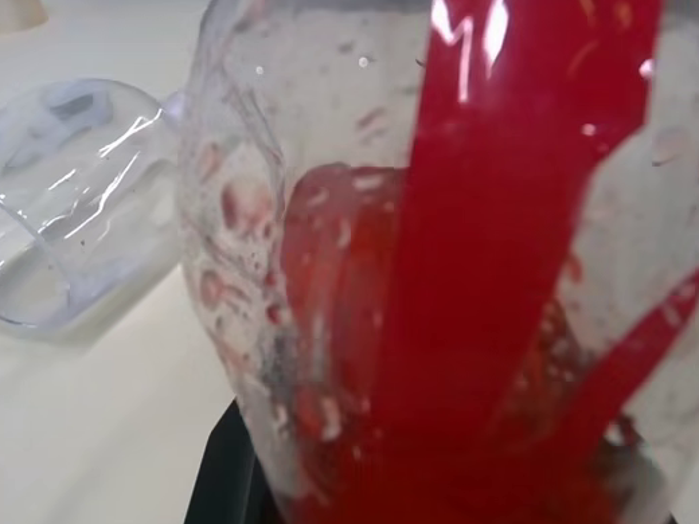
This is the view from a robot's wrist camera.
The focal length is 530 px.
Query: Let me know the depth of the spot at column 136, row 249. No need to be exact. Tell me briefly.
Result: The z-distance from the camera to the spot at column 136, row 249 is 20 cm.
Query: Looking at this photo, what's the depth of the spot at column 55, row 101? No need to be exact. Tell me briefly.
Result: From the viewpoint of this photo, the spot at column 55, row 101 is 18 cm away.
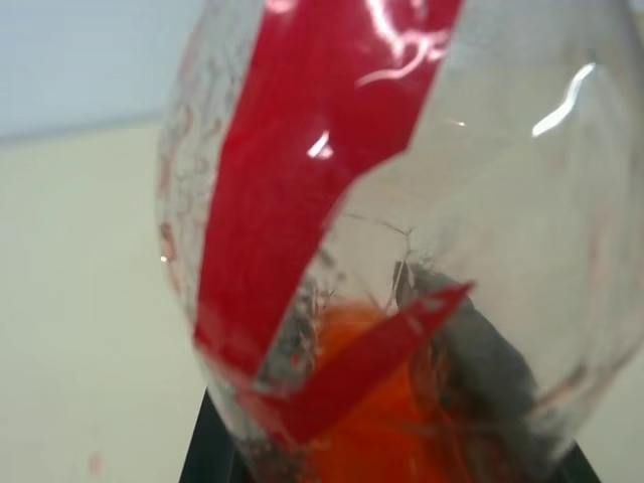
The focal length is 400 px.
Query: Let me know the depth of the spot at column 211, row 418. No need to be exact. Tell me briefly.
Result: The z-distance from the camera to the spot at column 211, row 418 is 7 cm.
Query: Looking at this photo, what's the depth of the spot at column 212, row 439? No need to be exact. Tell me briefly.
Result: From the viewpoint of this photo, the spot at column 212, row 439 is 6 cm away.
